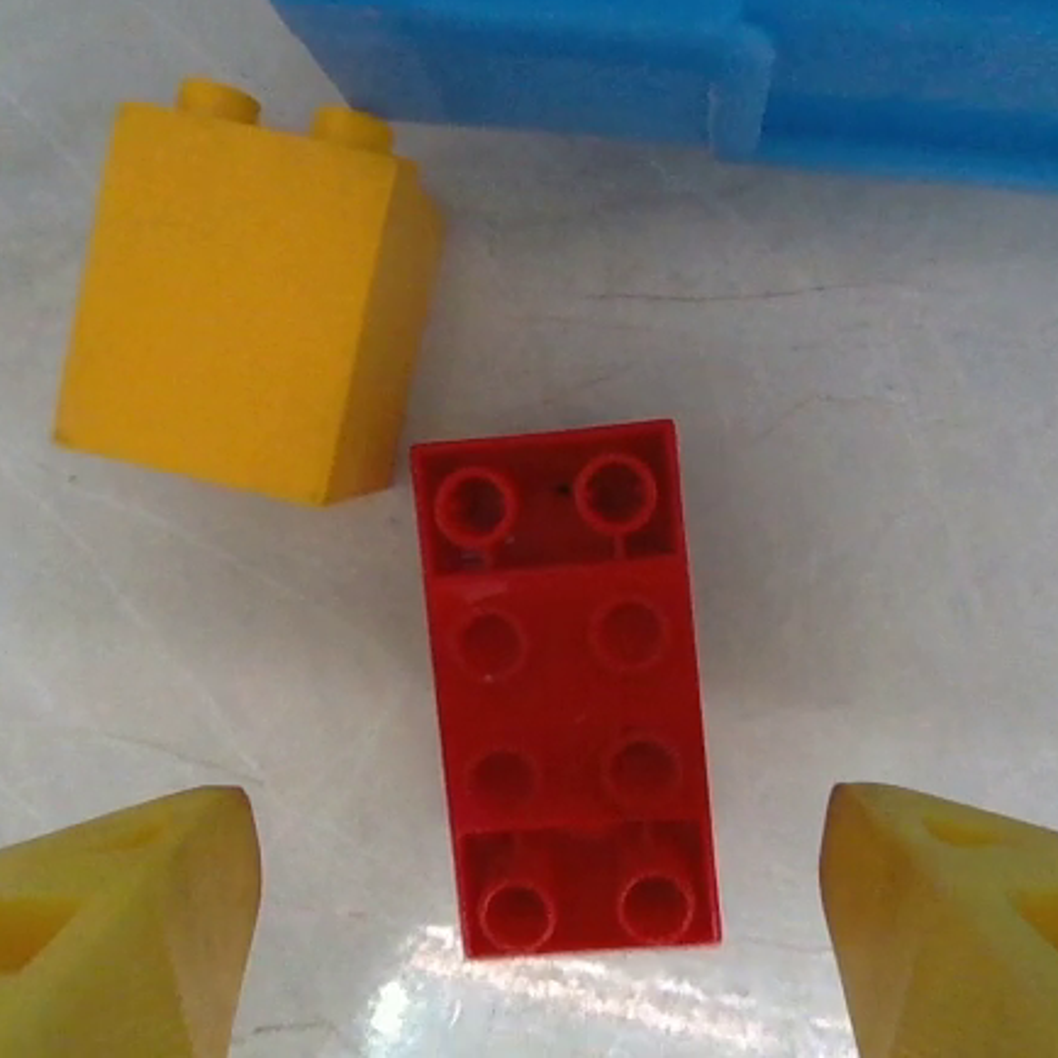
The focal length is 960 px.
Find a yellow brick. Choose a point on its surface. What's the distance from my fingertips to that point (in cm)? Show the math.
Where the fingertips would meet: at (538, 838), depth ~ 9.3 cm
Yellow brick: at (259, 271), depth ~ 10.2 cm
Ahead = object depth - fingertip depth = 10.2 - 9.3 = 0.9 cm
Right of the fingertips ~ -2.9 cm
Down from the fingertips ~ -5.7 cm
Straight-line distance = sqrt(ahead**2 + right**2 + down**2) = sqrt(0.9**2 + (-2.9)**2 + (-5.7)**2) = 6.5 cm
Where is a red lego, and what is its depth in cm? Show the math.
Position in the image: (552, 535)
Edge pixels: (542, 434), (591, 946)
Size in the image = sqrt((591 - 542)**2 + (946 - 434)**2) = 514 px
Real size ~ 6.1 cm
Depth = focal length * real size / size in the image = 960 * 6.1 / 514 = 11.4 cm
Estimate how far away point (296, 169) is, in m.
0.101
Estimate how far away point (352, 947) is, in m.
0.137
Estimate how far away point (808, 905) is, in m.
0.132
